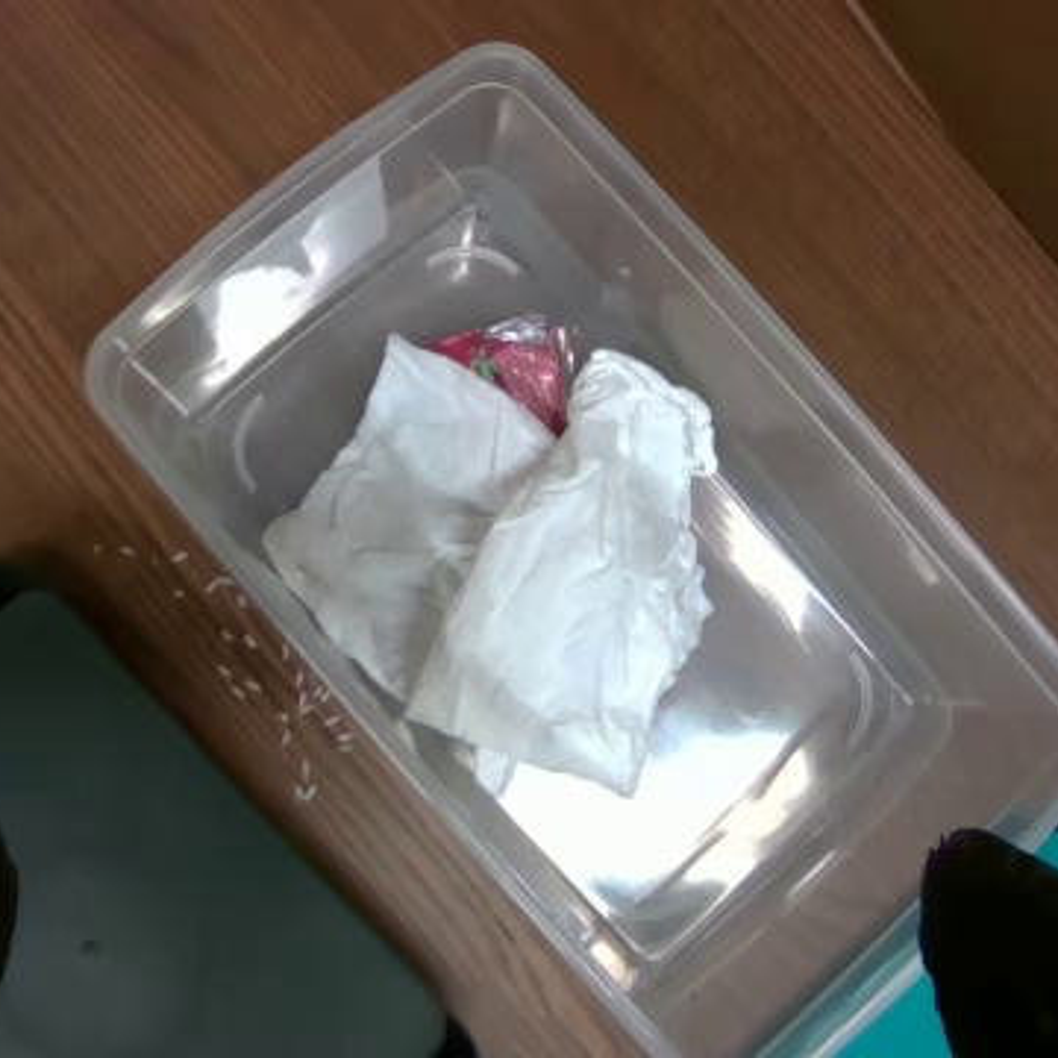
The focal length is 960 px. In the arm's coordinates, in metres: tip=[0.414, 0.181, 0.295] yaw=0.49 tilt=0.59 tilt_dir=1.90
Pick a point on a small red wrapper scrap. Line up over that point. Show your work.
Small red wrapper scrap: at (518, 351)
Where the gripper would land: (393, 711)
Error right in the picture ~ 0.048 m
Error up in the picture ~ 0.141 m
Picture right, in the arm's axes = (cos(yaw), sin(yaw)) = (cos(0.49), sin(0.49)) = (0.882, 0.471)
Picture up, in the arm's axes = (-sin(yaw), cos(yaw)) = (-0.471, 0.882)
Move = error right * picture right + error up * picture up = 0.048 * (0.882, 0.471) + 0.141 * (-0.471, 0.882) = (-0.024, 0.147) m
Goal = tip + move = (0.414, 0.181) + (-0.024, 0.147) = (0.390, 0.328) m
Distance to move = sqrt((-0.024)**2 + 0.147**2) = 0.149 m
Lined up to begin with (within 0.02 m)? 0.149 >= 0.02, so no
